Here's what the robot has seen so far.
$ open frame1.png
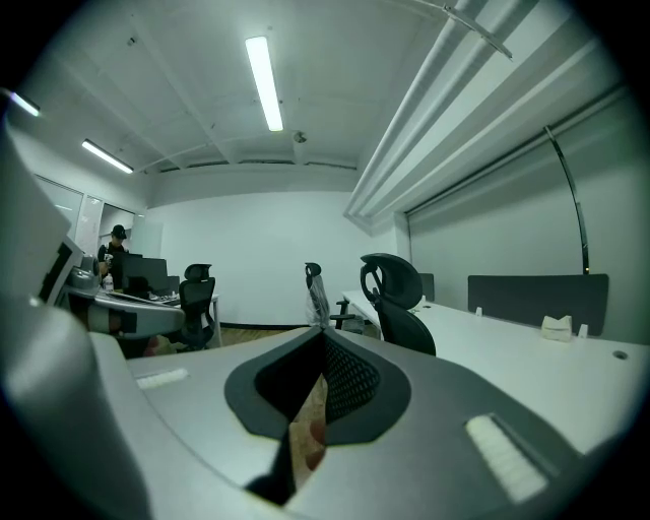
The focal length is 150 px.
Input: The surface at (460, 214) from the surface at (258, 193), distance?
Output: around 3.63 m
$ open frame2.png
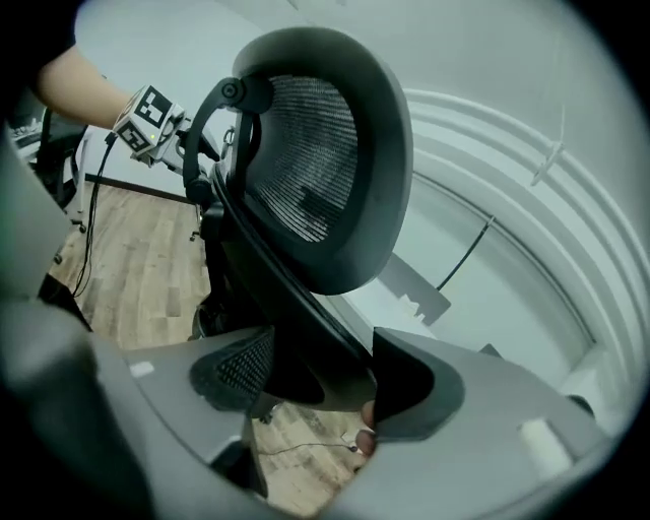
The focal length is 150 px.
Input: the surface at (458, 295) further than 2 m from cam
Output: no
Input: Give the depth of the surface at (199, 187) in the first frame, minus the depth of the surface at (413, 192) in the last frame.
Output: 1.59 m
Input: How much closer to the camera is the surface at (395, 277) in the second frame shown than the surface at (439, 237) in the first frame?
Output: 0.28 m
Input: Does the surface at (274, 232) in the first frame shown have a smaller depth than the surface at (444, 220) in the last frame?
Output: no
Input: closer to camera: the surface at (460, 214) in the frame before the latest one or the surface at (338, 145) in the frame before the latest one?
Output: the surface at (460, 214) in the frame before the latest one
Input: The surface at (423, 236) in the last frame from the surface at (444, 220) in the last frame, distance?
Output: around 0.28 m
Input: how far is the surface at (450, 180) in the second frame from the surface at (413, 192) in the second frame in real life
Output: around 0.44 m
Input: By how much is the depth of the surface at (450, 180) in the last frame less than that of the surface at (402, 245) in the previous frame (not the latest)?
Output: 1.04 m
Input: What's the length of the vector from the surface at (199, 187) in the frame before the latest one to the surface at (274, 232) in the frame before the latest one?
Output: around 2.48 m
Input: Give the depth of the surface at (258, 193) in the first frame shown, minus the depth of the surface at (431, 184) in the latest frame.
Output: 1.81 m
